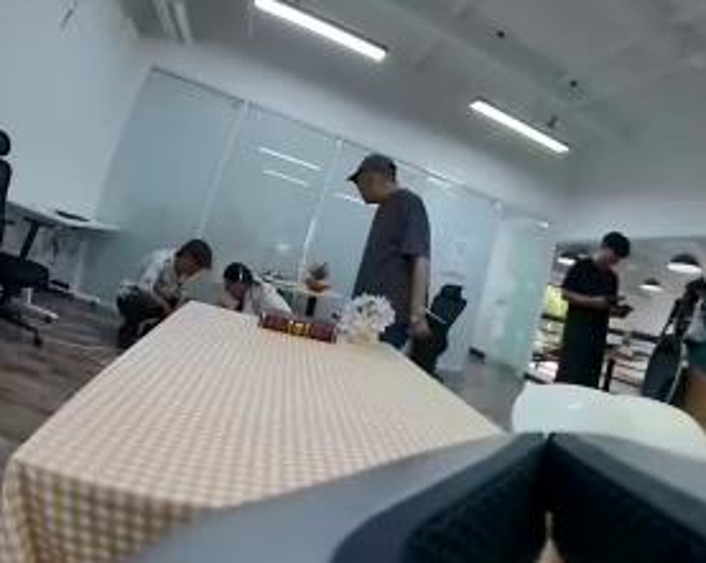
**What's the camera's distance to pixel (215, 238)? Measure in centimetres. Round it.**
About 413 cm.

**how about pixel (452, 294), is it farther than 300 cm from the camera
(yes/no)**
Yes.

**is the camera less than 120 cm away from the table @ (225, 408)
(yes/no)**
Yes.

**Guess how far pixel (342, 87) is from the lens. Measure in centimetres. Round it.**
About 423 cm.

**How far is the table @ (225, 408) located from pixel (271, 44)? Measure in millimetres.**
About 4379 mm.

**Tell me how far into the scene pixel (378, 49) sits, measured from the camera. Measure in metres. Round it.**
About 3.04 m.

